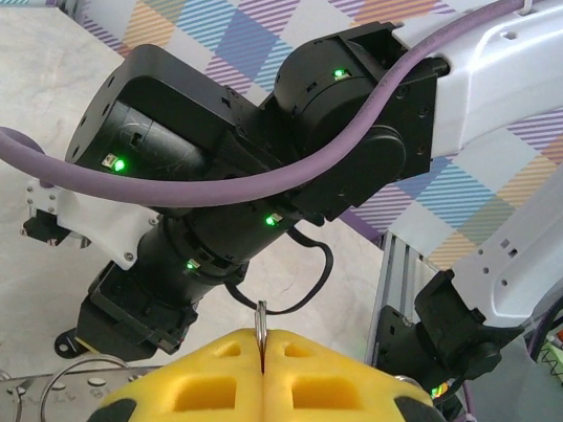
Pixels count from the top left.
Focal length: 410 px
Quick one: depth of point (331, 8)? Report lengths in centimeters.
I'd say 64.2 cm.
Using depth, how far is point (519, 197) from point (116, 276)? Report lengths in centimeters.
64.5 cm or so.
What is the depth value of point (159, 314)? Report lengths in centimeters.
Looks like 24.7 cm.
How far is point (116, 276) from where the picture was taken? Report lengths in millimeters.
I'd estimate 243 mm.
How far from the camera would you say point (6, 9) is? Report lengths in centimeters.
That's 59.3 cm.
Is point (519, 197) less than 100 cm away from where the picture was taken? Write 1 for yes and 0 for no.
1
